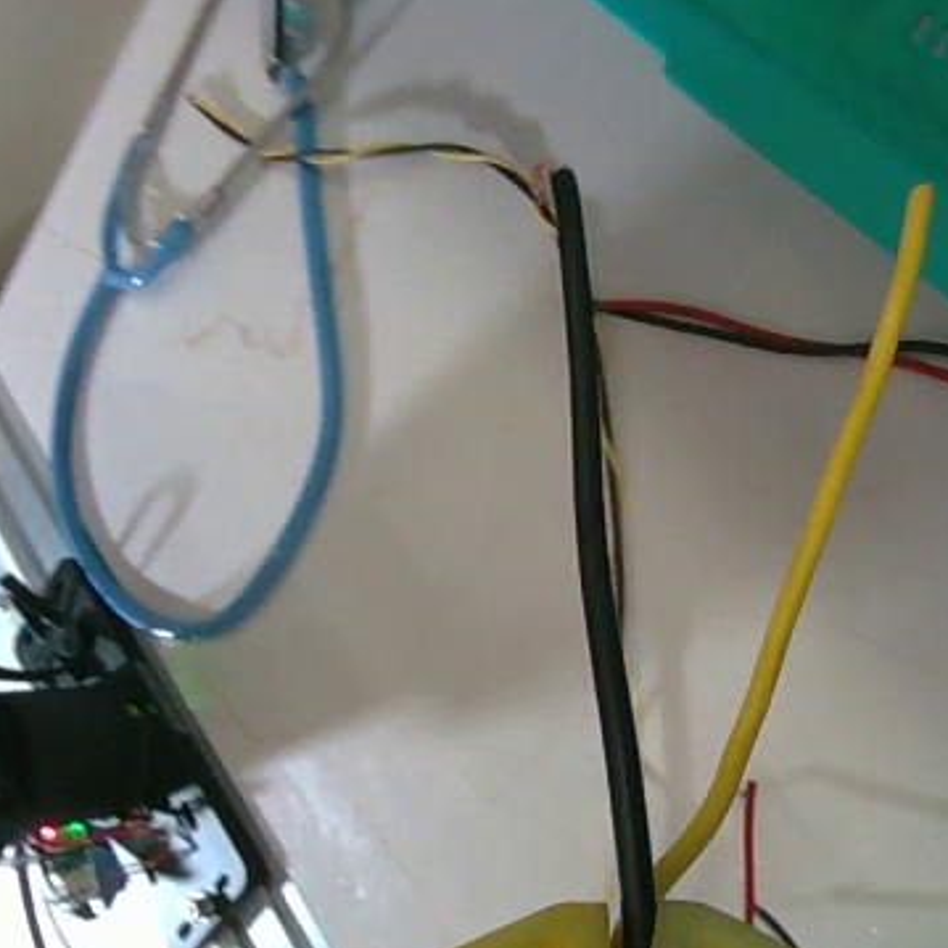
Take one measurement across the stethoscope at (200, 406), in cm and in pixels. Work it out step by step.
Real size ≈ 27.7 cm
Endpoints: (139, 627), (308, 22)
Size in the image = √((308 - 139)² + (627 - 22)²) = 628 px
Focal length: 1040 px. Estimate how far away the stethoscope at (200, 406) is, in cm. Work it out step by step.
Distance = focal length × real size / size in the image = 1040 × 27.7 / 628 = 45.9 cm
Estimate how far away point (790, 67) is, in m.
0.21
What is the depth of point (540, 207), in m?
0.37
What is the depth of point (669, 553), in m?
0.34
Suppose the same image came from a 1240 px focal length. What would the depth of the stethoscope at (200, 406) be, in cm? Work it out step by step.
Distance = focal length × real size / size in the image = 1240 × 27.7 / 628 = 54.7 cm
